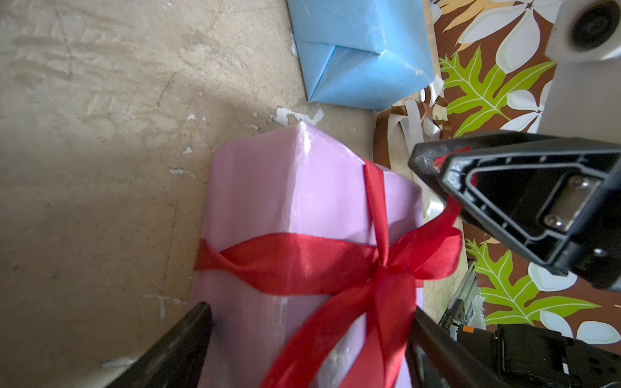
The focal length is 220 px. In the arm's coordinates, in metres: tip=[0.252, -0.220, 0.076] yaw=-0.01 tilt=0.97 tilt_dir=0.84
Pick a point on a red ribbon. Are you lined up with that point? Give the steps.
Red ribbon: pixel (450, 208)
Where the gripper would land if lowered straight down: (309, 315)
Error right in the picture ≈ 0.072 m
Error up in the picture ≈ 0.046 m
Picture right, in the arm's axes = (cos(yaw), sin(yaw)) = (cos(-0.01), sin(-0.01)) = (1.000, -0.010)
Picture up, in the arm's axes = (-sin(yaw), cos(yaw)) = (0.010, 1.000)
Move = error right · picture right + error up · picture up = 0.072 · (1.000, -0.010) + 0.046 · (0.010, 1.000) = (0.072, 0.045) m
Goal = tip + move = (0.252, -0.220) + (0.072, 0.045) = (0.324, -0.175) m
Length of the move = √(0.072² + 0.045²) = 0.085 m
Lined up (within 0.02 m)? 0.085 ≥ 0.02, so no
